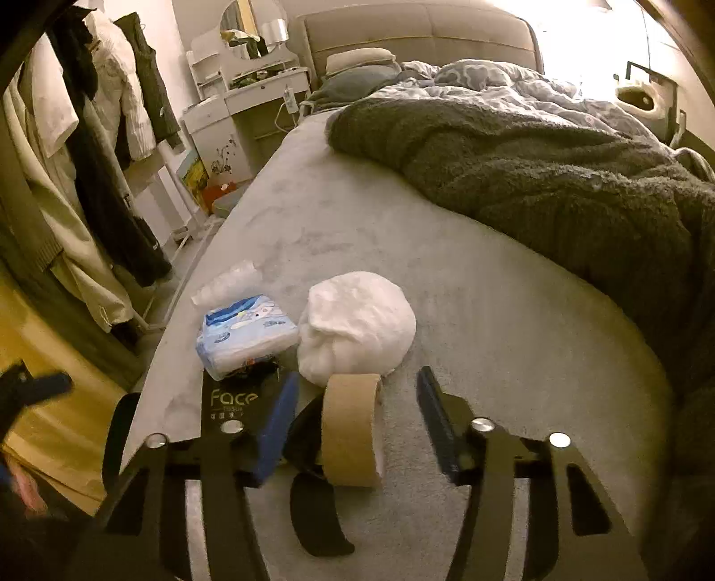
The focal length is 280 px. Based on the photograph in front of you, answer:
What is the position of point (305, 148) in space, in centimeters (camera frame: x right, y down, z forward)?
(-11.0, -32.8, 52.0)

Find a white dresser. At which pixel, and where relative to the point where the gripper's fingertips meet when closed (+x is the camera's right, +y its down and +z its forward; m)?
(250,90), offset (-0.586, -1.200, 0.970)

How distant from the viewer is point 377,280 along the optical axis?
0.542ft

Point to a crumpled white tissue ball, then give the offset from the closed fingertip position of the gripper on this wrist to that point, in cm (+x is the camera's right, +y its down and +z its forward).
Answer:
(358,331), offset (-0.1, -2.1, 0.7)

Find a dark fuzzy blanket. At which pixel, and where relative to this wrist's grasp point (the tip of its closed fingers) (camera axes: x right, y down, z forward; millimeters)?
(536, 179), offset (148, -137, 46)

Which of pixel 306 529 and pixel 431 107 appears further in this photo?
pixel 431 107

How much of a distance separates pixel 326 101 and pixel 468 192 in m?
0.988

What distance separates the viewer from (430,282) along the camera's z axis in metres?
0.199

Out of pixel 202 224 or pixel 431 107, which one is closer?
pixel 431 107

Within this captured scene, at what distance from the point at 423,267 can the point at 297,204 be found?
0.660 ft

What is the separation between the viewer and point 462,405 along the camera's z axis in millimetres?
86

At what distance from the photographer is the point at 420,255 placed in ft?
0.722

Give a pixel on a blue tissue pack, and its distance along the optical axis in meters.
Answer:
(246, 335), 0.145 meters

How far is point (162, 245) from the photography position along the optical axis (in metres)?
1.158

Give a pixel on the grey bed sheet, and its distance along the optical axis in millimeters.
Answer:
(492, 313), 169 millimeters

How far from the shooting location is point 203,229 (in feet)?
4.221

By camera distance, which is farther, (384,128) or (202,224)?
(202,224)

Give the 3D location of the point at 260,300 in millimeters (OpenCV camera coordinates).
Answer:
(-73, 0, 198)

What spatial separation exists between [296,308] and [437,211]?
6.59 inches

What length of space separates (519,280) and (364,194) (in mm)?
207

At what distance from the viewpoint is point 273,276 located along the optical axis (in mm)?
240

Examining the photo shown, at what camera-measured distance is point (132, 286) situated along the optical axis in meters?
0.808

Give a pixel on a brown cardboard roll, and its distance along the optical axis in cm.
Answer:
(353,429), 9.5 cm
